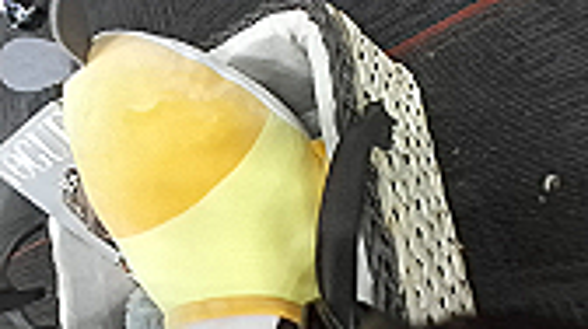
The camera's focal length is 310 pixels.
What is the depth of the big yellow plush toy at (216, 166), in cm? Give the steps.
True size ≈ 11.7 cm
Edges: (113, 231), (288, 122)
Size in pixels = √((288 − 113)² + (231 − 122)²) = 206 px
Distance = focal length × true size / size in pixels = 310 × 11.7 / 206 = 17.6 cm
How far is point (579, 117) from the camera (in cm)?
22.8
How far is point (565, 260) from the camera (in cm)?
23.2
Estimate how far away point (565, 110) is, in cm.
23.2
